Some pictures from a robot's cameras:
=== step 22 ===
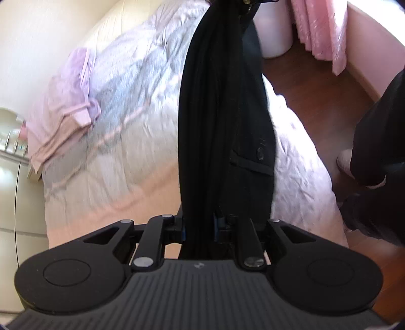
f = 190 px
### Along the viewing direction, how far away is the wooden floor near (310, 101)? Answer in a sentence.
Measured from the camera, the wooden floor near (310, 101) is 827 millimetres away.

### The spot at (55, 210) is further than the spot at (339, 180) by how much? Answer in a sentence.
Seen from the camera, the spot at (55, 210) lies further off than the spot at (339, 180) by about 199 millimetres.

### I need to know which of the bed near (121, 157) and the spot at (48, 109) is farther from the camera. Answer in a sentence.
Depth comparison of the bed near (121, 157) and the spot at (48, 109): the farther is the spot at (48, 109).

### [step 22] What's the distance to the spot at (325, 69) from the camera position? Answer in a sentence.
Measured from the camera, the spot at (325, 69) is 792 millimetres away.

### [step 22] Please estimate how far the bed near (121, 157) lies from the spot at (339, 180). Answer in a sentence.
The real-world distance between the bed near (121, 157) and the spot at (339, 180) is approximately 943 millimetres.

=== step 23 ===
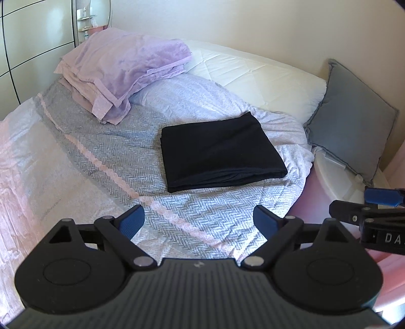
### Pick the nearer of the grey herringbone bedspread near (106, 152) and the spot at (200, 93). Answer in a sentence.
Between the grey herringbone bedspread near (106, 152) and the spot at (200, 93), the one that comes first in depth is the grey herringbone bedspread near (106, 152).

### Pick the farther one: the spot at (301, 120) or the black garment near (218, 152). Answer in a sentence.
Comparing the black garment near (218, 152) and the spot at (301, 120), the more distant object is the spot at (301, 120).

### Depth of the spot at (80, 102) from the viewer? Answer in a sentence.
The camera is separated from the spot at (80, 102) by 714 millimetres.

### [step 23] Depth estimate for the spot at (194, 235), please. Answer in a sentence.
Along the camera's viewing axis, the spot at (194, 235) is 423 millimetres out.

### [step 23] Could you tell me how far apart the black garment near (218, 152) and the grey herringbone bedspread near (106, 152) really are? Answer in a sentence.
Between the black garment near (218, 152) and the grey herringbone bedspread near (106, 152), the distance is 370 millimetres.

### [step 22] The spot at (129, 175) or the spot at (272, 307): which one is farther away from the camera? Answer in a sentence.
Between the spot at (129, 175) and the spot at (272, 307), the more distant from the lens is the spot at (129, 175).

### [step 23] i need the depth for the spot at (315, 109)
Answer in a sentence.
From where the picture was taken, the spot at (315, 109) is about 679 millimetres away.

